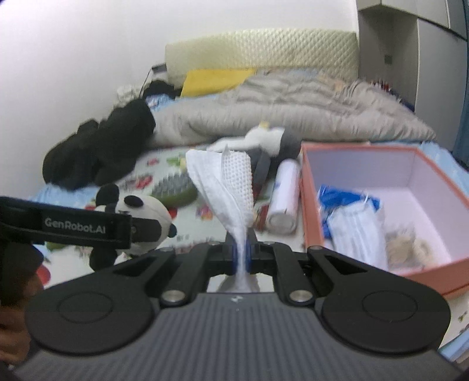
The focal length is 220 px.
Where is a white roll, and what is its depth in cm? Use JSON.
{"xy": [280, 221], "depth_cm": 38.9}
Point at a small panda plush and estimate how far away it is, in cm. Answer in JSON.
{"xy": [140, 207], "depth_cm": 17.2}
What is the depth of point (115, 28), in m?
1.485
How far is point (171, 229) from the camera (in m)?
0.191
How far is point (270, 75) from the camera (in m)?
1.147
